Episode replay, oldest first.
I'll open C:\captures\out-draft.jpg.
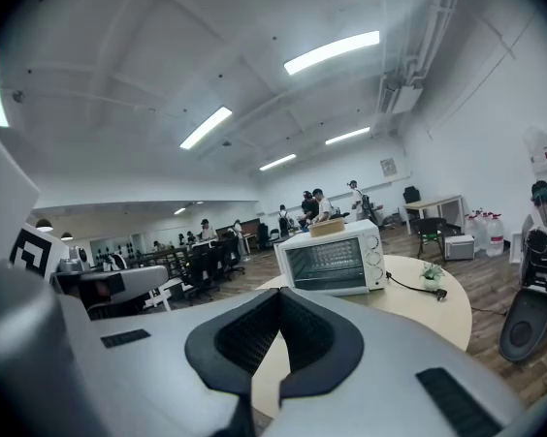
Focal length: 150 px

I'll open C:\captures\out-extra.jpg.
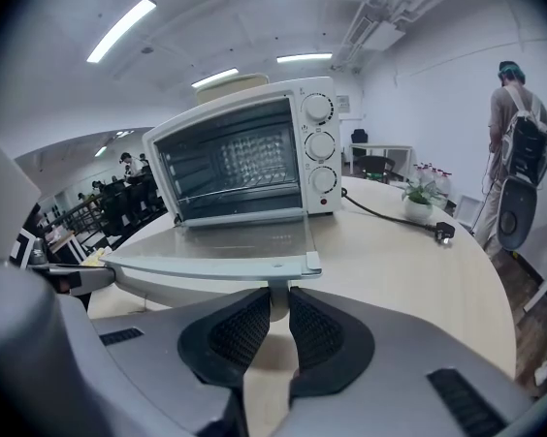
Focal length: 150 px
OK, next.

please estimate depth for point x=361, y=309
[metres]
About 0.07 meters.
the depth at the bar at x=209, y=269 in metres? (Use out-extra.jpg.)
About 0.11 meters.
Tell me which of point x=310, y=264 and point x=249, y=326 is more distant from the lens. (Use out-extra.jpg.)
Point x=310, y=264.
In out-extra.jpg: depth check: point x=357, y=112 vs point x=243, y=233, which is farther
Point x=357, y=112.
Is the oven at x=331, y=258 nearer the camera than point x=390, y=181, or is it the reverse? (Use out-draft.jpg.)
The oven at x=331, y=258.
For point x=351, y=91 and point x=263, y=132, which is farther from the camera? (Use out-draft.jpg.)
Point x=263, y=132.
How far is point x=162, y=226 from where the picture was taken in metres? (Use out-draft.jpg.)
About 4.45 meters.
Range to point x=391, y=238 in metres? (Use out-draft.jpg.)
About 2.88 meters.
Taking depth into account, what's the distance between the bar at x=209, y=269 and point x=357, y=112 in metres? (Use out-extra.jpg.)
About 5.00 meters.
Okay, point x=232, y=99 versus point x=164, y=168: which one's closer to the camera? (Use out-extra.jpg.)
Point x=232, y=99.
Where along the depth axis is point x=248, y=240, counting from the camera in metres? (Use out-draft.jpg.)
About 5.78 meters.
